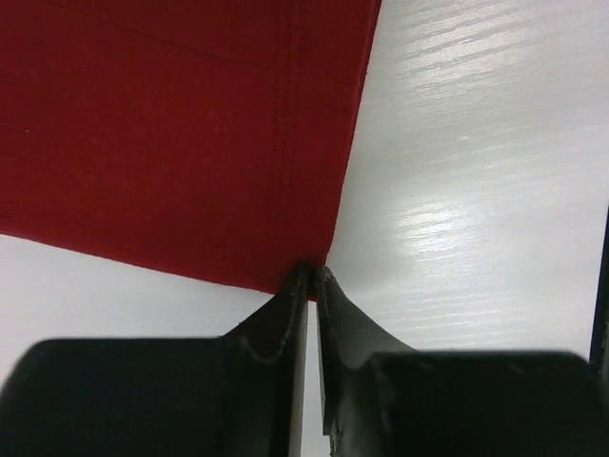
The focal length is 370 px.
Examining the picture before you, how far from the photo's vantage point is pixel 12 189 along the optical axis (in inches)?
5.69

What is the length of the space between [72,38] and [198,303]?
0.11 meters

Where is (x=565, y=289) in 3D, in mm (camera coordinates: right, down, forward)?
(100, 24, 143)

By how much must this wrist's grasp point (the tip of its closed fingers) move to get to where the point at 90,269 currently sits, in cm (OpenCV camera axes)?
(-9.6, -0.1, 1.1)

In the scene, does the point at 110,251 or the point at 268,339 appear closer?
the point at 268,339

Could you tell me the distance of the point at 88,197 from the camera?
0.14 m

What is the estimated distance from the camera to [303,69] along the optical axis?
0.378ft

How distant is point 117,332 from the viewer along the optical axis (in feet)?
0.57

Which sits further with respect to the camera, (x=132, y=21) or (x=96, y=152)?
(x=96, y=152)

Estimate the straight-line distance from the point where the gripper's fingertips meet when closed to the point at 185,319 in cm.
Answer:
6.4

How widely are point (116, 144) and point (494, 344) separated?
0.17 meters

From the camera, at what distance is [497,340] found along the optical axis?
0.16 m

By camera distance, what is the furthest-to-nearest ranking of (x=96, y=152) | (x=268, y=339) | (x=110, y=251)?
(x=110, y=251), (x=96, y=152), (x=268, y=339)

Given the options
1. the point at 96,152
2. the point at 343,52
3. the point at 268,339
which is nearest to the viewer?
the point at 268,339

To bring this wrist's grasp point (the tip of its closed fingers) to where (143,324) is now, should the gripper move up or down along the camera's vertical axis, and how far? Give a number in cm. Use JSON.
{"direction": "down", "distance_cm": 2.5}

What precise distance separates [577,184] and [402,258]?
64mm

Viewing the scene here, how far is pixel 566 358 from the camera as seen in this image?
3.4cm

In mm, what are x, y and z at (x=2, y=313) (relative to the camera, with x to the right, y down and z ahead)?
(-147, 41, 176)

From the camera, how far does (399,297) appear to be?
0.15m

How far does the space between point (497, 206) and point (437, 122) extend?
0.125ft

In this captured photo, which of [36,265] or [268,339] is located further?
[36,265]

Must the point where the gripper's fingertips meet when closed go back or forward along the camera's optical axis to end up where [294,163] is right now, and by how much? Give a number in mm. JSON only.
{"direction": "back", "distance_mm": 20}

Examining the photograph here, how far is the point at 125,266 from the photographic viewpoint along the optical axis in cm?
15.8

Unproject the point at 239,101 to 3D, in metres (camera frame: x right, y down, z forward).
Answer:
(-0.023, -0.042, 0.121)

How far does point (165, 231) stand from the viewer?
147mm

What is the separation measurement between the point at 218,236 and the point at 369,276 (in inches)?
2.43

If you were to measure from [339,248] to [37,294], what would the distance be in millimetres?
141
